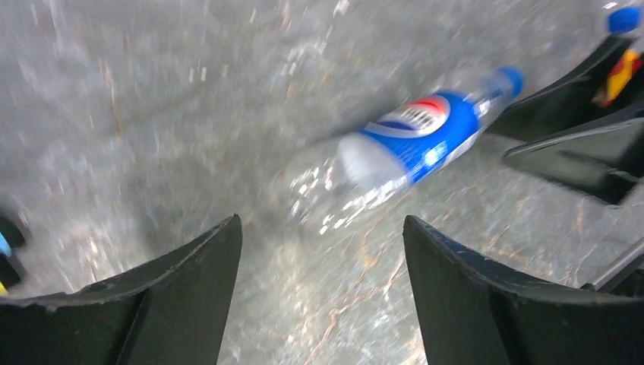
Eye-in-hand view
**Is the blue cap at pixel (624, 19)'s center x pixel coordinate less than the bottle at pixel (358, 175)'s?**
no

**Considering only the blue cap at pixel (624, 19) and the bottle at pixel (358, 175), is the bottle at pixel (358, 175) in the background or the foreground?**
the foreground

